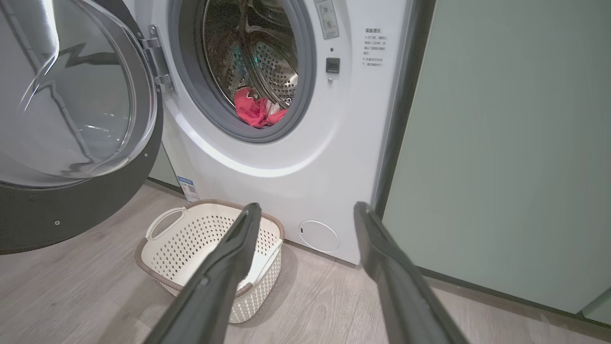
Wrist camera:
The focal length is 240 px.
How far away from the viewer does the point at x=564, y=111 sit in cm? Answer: 29.1 cm.
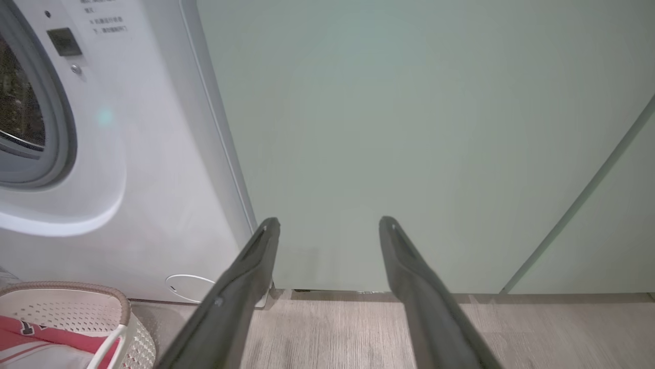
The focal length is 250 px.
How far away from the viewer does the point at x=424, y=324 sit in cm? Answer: 6.7 cm.
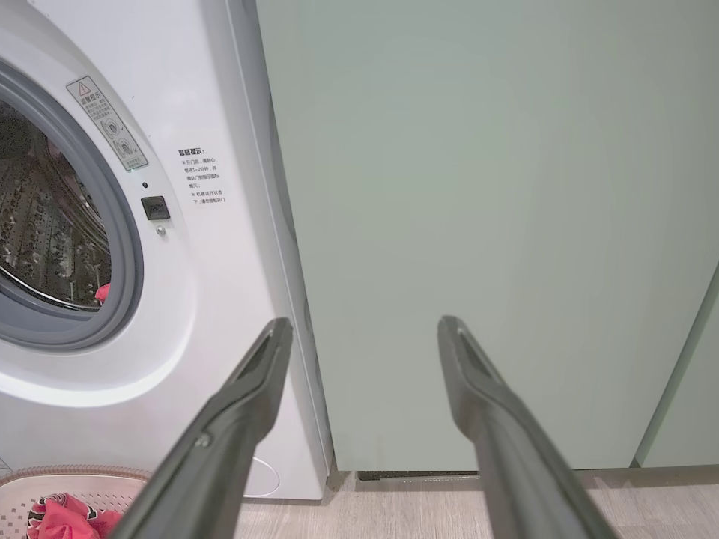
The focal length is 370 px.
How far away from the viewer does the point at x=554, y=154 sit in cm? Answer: 32.1 cm.
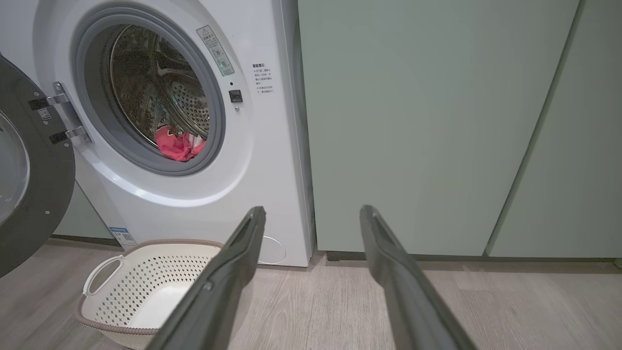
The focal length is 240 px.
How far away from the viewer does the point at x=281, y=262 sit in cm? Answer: 69.0 cm.
